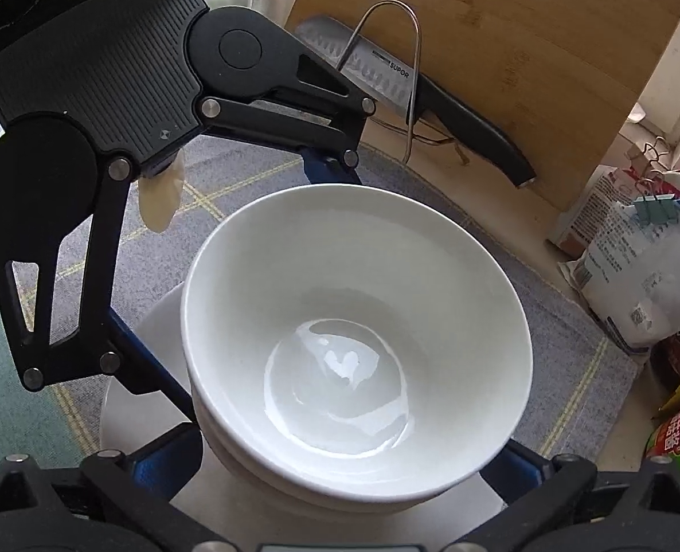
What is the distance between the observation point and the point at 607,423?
22.7cm

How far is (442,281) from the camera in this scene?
0.464 ft

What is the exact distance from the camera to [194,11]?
129 mm

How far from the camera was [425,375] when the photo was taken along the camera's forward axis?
0.456 ft

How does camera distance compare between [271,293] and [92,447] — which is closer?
[271,293]

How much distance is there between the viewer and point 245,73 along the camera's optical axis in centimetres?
14.4

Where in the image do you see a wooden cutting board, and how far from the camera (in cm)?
(499, 52), 29.9 cm

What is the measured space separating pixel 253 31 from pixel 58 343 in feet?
0.43

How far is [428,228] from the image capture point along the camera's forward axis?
0.14 m

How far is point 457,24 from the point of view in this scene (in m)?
0.31

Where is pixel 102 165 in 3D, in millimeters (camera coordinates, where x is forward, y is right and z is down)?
(121, -76, -38)

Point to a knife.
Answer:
(469, 126)

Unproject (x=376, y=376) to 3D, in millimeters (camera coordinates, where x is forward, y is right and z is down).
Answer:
(141, 13, 34)

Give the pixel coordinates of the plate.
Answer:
(138, 403)

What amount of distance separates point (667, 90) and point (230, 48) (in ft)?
1.47

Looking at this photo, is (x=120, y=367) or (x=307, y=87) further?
(x=307, y=87)

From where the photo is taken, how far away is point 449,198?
354 millimetres

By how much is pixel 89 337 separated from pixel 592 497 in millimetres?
147

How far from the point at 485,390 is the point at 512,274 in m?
0.22

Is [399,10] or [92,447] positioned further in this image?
[399,10]
